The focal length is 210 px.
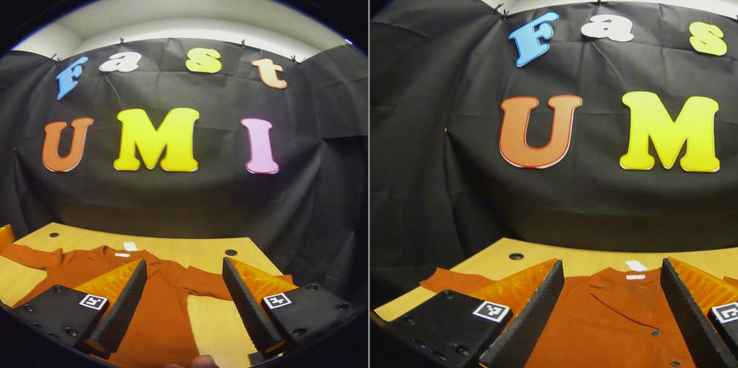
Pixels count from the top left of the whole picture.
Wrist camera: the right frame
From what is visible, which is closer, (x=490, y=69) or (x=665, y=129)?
(x=665, y=129)

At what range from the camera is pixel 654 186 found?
0.591m

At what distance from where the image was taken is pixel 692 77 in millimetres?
518

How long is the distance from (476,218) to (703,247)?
92.0cm

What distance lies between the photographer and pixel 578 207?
2.255 ft

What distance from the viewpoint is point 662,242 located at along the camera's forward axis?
2.045 feet

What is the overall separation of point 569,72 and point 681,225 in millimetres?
757

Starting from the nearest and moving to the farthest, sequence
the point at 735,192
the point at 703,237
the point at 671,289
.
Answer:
the point at 671,289 → the point at 735,192 → the point at 703,237

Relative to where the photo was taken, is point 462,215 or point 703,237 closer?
point 703,237

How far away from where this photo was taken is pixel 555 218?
0.727 metres

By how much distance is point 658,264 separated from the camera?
1.797 feet

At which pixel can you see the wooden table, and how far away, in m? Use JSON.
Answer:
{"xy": [697, 258], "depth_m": 0.534}

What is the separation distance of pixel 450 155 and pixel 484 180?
0.686 ft

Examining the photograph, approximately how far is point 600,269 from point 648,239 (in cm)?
21.7

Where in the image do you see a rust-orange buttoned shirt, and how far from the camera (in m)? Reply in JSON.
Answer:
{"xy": [610, 327], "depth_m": 0.290}

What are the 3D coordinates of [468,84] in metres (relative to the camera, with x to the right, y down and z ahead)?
(-0.421, -0.473, 0.763)

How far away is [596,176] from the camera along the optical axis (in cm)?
65.4

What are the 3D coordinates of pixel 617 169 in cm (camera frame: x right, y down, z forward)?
(19.9, -5.3, 63.1)

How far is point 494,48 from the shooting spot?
75.0 cm
